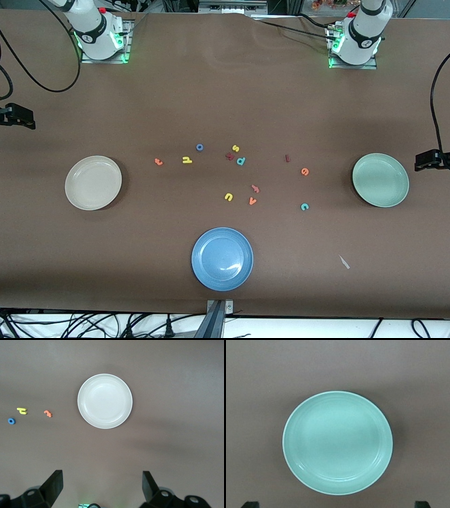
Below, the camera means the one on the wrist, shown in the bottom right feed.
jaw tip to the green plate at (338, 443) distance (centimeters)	33.0
